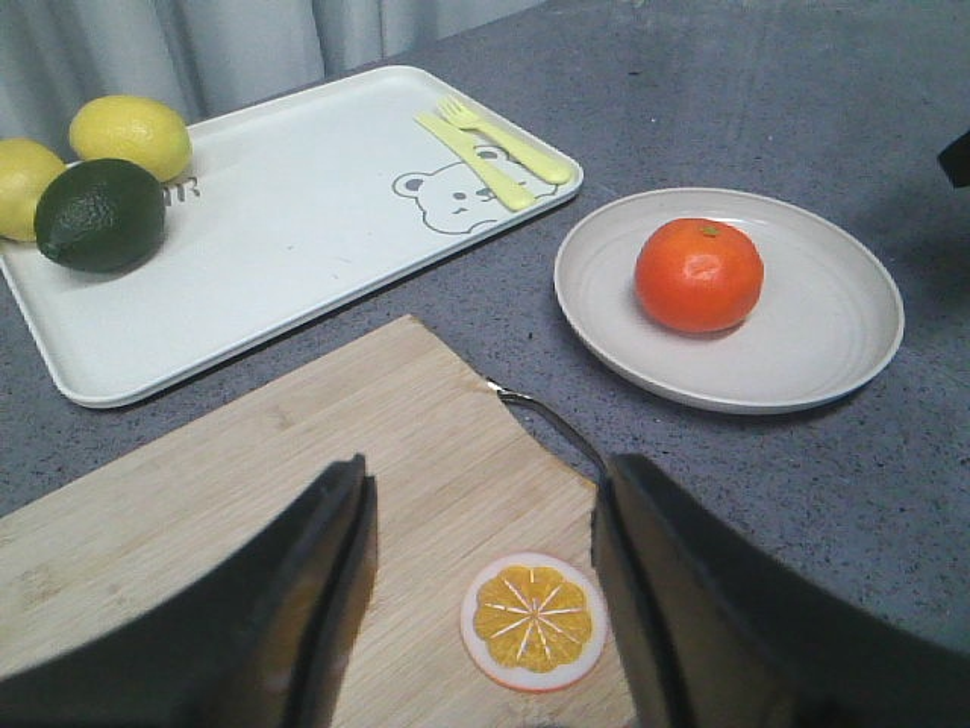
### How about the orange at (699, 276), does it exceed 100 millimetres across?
no

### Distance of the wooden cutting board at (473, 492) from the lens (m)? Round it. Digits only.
0.35

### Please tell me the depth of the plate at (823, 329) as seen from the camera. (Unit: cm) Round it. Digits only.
45

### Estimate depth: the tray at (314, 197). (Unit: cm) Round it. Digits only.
55

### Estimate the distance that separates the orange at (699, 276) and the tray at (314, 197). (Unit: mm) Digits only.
292

